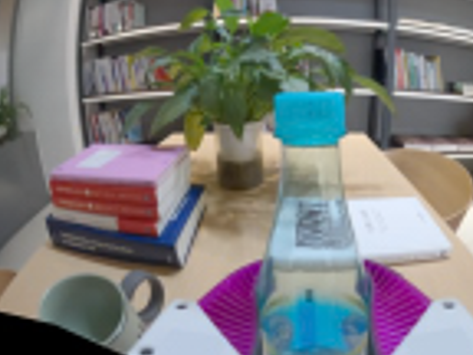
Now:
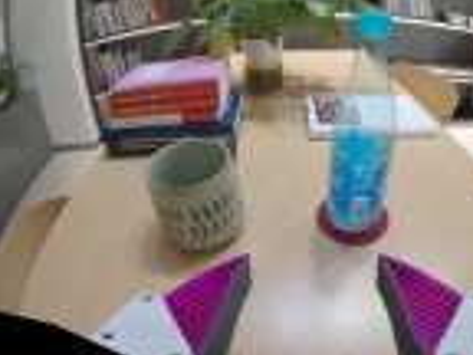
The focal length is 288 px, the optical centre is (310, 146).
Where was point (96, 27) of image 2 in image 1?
[96, 84]
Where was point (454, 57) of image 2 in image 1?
[466, 131]
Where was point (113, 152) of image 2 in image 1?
[56, 242]
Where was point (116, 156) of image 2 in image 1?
[60, 247]
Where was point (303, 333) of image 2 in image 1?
out of view
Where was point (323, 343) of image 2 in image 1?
out of view
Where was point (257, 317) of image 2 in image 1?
out of view
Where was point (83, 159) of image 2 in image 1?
hidden
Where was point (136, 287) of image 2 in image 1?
out of view
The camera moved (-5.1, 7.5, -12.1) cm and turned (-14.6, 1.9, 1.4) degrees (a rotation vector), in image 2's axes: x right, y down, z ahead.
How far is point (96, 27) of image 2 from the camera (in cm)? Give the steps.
In image 1: (96, 84)
Lens distortion: too large to triangulate
Depth by eye ~ 154.6 cm
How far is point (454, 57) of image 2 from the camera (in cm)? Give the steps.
In image 1: (466, 131)
Lens distortion: too large to triangulate
Depth by eye ~ 214.1 cm
